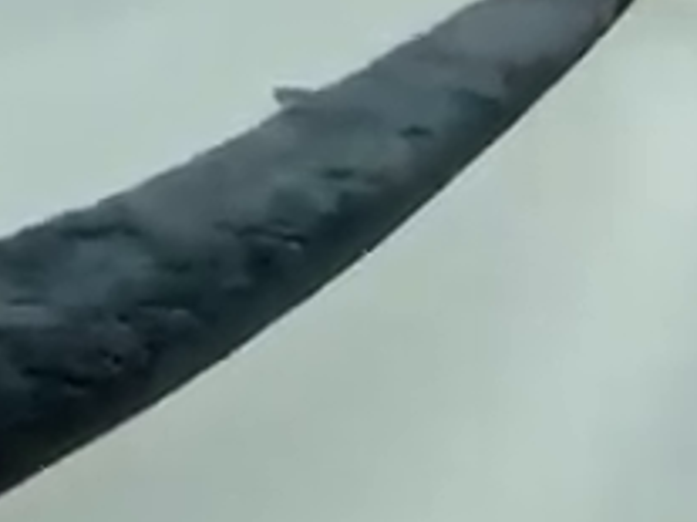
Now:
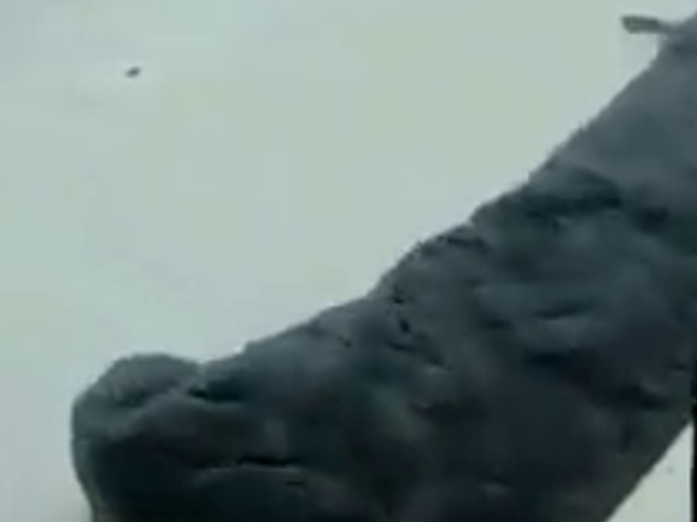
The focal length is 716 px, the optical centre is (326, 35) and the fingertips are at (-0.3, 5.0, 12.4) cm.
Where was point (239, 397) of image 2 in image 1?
out of view
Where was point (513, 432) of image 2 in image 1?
out of view
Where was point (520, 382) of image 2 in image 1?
out of view
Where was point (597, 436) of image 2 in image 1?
[14, 393]
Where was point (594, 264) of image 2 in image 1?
[76, 272]
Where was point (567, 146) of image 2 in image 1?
[138, 186]
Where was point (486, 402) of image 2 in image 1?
out of view
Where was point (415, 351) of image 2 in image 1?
out of view
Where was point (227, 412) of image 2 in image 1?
out of view
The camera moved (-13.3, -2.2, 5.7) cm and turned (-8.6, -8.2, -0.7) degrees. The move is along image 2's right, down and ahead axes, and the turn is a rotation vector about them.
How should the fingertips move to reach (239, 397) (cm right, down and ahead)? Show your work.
Same point in image 1: out of view, so can't triangulate
Depth by eye ~ 14.1 cm
Right of the camera ~ -1.9 cm
Down from the camera ~ 7.9 cm
Offset = (right, down, depth) - fingertips = (-1.9, 7.9, 14.1) - (-0.3, 5.0, 12.4) = (-1.6, 2.9, 1.7) cm
Between the fingers? no
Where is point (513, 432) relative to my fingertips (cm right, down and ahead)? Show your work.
Same point in image 1: out of view, so can't triangulate
Depth by eye ~ 14.6 cm
Right of the camera ~ 4.4 cm
Down from the camera ~ 9.4 cm
Offset = (right, down, depth) - fingertips = (4.4, 9.4, 14.6) - (-0.3, 5.0, 12.4) = (4.7, 4.4, 2.2) cm
Between the fingers? no
